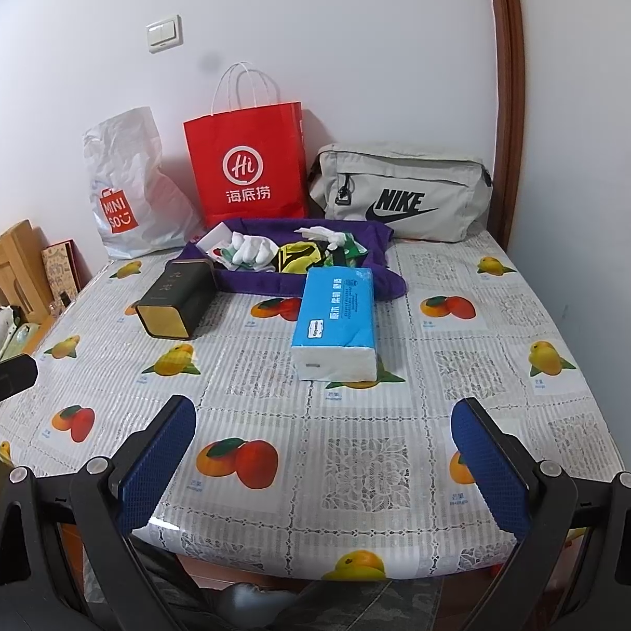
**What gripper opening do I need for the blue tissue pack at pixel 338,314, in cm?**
8.7

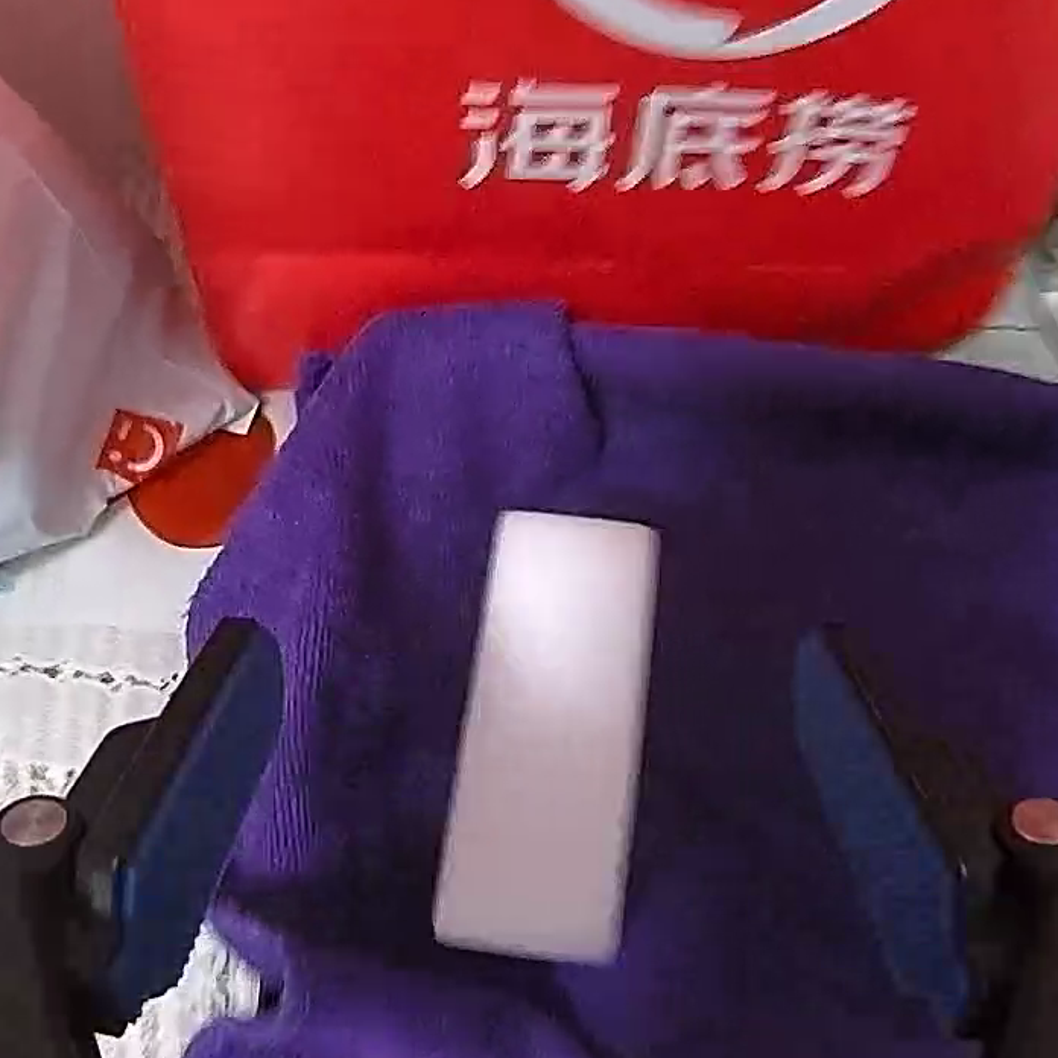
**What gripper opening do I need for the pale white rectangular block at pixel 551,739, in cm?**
3.2

